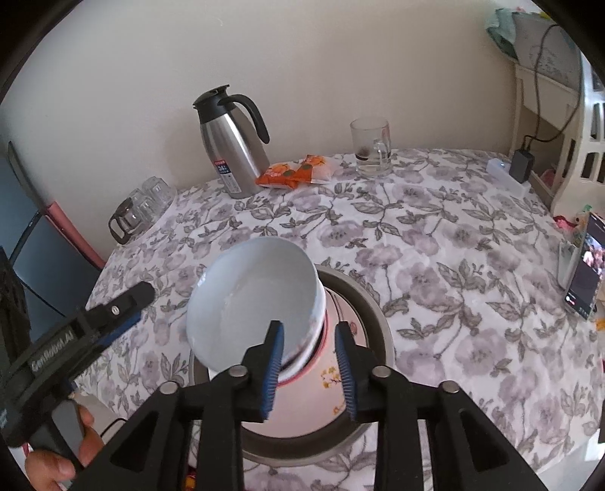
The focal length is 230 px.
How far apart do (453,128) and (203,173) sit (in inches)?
29.83

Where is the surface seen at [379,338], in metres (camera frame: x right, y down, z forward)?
(0.070, 0.070, 0.210)

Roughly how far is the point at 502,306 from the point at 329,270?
0.25m

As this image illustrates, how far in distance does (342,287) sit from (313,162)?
0.33 m

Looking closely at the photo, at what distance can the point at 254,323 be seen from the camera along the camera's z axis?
179mm

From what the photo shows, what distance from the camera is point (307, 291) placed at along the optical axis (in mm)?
162

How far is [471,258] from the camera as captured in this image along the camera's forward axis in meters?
0.29

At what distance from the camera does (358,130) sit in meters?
0.38

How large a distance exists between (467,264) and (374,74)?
1.508ft

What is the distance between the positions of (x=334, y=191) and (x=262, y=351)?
40.9 centimetres

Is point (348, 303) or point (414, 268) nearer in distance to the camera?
point (348, 303)

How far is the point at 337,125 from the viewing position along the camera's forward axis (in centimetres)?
51.0

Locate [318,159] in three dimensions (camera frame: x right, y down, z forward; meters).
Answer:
(0.026, -0.236, 0.472)

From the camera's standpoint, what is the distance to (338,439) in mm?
164

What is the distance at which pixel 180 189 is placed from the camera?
2.329 ft

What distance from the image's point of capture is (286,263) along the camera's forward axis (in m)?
0.18

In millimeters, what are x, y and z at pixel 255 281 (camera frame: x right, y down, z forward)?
(-45, 13, 199)

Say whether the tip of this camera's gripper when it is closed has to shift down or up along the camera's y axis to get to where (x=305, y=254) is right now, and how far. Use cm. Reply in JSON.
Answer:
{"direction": "up", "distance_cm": 4.5}

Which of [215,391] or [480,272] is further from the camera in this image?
[480,272]

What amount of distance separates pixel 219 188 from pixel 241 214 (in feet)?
0.67

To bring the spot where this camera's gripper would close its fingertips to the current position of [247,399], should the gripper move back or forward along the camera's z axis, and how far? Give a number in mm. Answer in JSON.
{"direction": "back", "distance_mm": 62}

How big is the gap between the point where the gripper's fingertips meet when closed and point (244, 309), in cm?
8.0

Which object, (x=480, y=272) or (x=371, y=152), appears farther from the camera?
(x=371, y=152)

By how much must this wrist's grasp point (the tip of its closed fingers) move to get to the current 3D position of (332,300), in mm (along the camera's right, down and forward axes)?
(27, 1, 123)

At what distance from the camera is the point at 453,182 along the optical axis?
38.6cm

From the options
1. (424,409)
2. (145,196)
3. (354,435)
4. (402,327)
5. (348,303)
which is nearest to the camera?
(424,409)

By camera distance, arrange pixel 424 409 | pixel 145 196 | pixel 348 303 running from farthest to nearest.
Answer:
pixel 145 196, pixel 348 303, pixel 424 409
